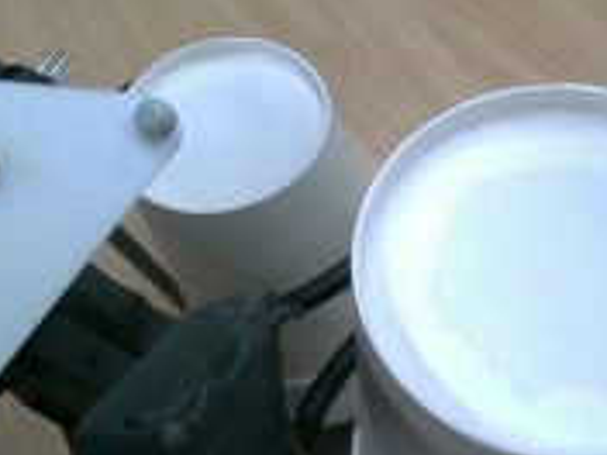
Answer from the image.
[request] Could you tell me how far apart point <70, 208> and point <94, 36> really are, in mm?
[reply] Approximately 353 mm.
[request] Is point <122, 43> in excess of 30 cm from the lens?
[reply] yes
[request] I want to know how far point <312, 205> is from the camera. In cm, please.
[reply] About 19.9 cm.
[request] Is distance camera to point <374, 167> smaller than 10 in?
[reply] no
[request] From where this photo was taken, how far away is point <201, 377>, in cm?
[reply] 7.6 cm.
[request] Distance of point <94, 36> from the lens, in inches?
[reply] I'd estimate 17.4 in.
